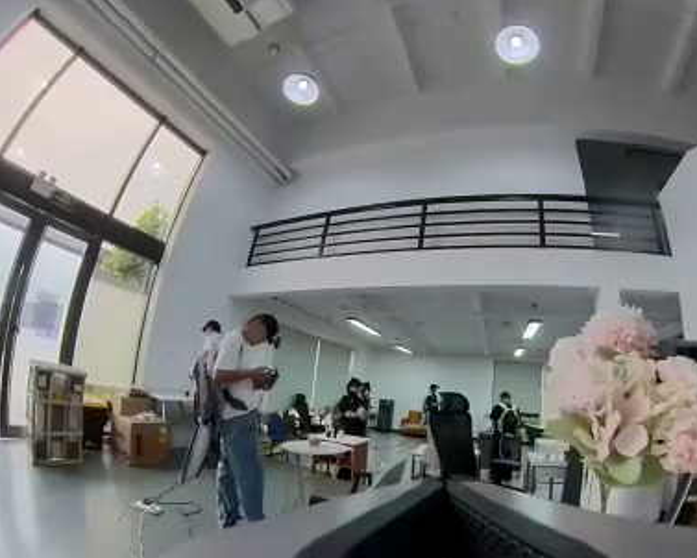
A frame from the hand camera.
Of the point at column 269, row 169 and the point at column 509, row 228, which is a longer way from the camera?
The point at column 269, row 169
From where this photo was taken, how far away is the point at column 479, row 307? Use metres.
About 3.7 meters
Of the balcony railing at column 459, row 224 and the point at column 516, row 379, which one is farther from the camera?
The point at column 516, row 379
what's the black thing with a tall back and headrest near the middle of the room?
It's an office chair.
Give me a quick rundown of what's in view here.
It's a high-ceilinged indoor workspace with tall windows and glass doors on the left and an upper level across the back. Several people are standing around, including one in a white T-shirt and jeans looking down at something in his hands. There are tables, chairs, boxes near the doors, and pale pink flowers in the right foreground.
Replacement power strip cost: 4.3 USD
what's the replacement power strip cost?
4.3 USD
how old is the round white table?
Can't tell from the photo.
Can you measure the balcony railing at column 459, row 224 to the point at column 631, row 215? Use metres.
About 2.3 meters
